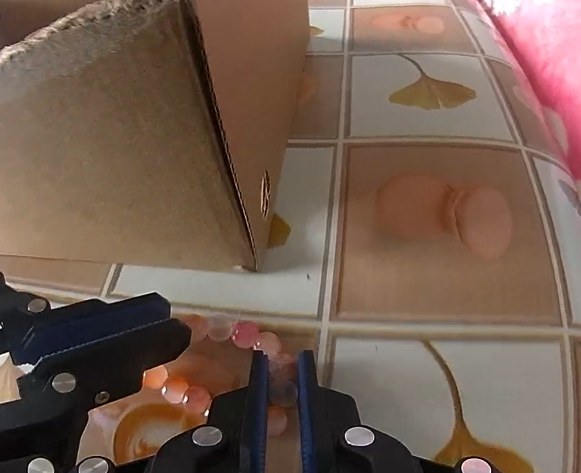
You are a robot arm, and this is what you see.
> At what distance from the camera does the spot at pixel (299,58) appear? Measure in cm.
Looks like 21 cm.
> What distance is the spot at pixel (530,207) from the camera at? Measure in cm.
Roughly 14 cm.
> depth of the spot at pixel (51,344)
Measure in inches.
4 in.
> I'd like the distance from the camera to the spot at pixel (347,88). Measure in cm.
Maybe 21 cm.
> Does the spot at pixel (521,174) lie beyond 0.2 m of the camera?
no
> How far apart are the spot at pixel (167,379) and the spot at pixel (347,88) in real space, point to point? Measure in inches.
Estimated: 7 in.
